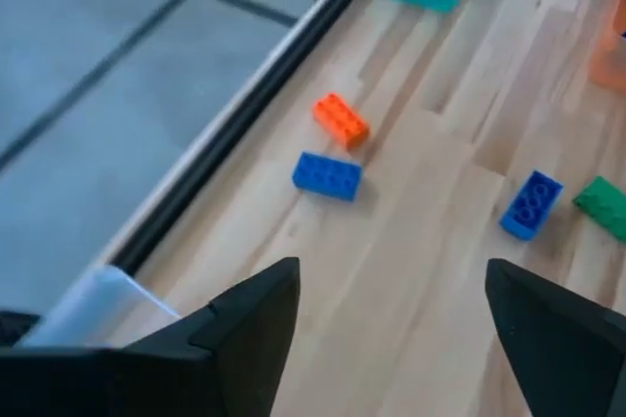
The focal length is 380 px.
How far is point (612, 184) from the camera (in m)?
0.389
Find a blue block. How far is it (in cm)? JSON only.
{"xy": [522, 220], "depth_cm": 35.4}
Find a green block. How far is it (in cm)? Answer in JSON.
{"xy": [604, 203], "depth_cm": 35.2}
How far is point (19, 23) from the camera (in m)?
1.721
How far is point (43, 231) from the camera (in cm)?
128.2
